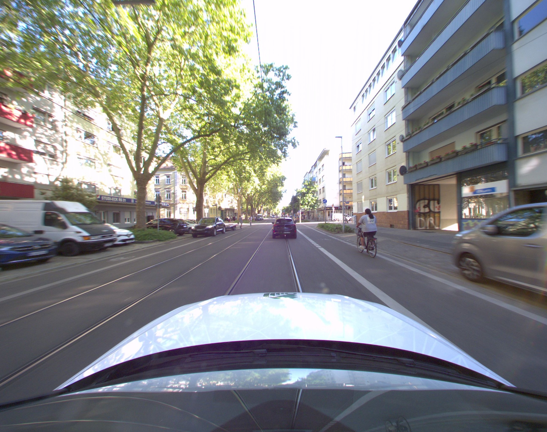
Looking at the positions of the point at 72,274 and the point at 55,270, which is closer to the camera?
the point at 72,274

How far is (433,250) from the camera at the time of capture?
8.78 m

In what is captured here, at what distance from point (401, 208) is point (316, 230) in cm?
836

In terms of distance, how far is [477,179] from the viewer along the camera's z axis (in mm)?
12359

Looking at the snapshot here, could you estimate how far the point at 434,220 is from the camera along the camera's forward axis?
16.9 meters

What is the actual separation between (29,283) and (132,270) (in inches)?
87.8

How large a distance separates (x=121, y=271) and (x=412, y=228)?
1931 centimetres

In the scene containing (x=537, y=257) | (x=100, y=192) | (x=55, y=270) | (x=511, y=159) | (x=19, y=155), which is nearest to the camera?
(x=537, y=257)

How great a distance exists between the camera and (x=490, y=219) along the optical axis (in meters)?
4.54

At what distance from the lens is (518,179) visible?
373 inches

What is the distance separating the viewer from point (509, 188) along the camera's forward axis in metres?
9.59

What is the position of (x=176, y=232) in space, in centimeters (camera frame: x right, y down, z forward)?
(-872, 155, 1770)

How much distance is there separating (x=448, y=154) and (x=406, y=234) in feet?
17.7

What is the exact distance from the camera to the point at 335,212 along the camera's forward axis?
48.5 metres

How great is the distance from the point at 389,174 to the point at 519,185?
11890 mm

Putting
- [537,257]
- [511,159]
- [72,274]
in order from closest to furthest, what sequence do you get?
[537,257] < [72,274] < [511,159]

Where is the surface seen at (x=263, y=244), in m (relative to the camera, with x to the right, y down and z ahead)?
(-0.78, 1.62, 11.44)

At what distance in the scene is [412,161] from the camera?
17.1 m

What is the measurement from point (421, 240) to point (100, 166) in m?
32.3

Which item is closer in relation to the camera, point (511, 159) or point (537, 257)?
point (537, 257)

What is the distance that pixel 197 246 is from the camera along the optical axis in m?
11.2

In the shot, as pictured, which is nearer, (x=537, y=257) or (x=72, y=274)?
(x=537, y=257)

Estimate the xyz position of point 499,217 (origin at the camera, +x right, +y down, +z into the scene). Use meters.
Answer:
(4.80, 0.06, 4.41)
